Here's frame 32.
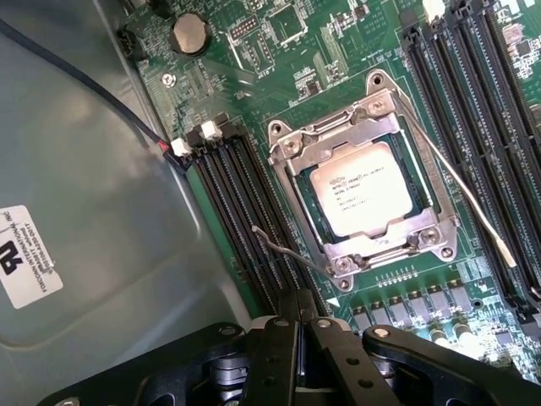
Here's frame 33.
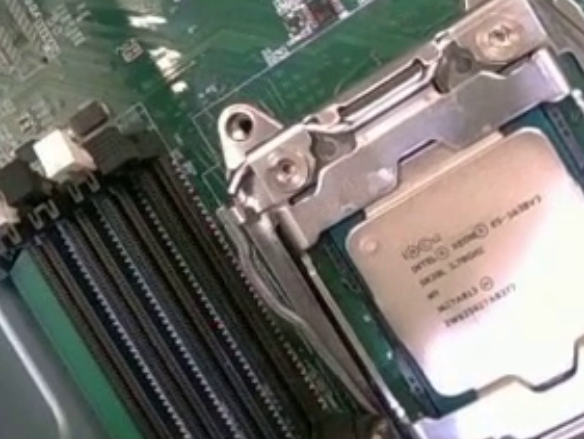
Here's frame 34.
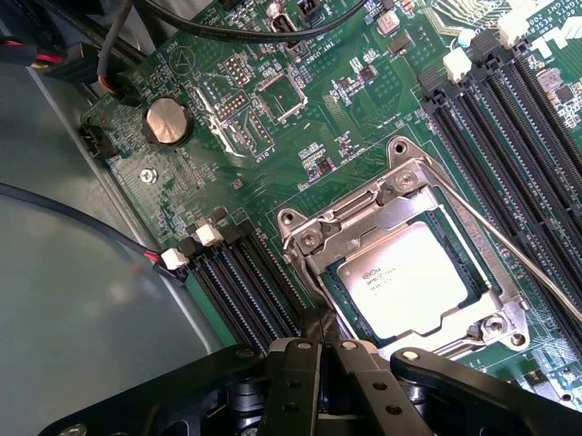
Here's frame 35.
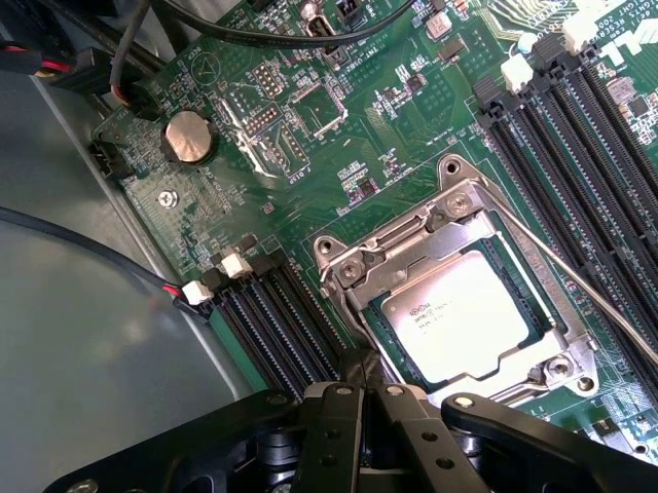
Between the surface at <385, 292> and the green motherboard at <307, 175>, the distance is 0.054 meters.
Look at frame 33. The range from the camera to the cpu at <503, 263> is 0.151 meters.
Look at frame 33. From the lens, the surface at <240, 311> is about 0.169 meters away.
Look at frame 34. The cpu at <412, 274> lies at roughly 0.146 meters from the camera.
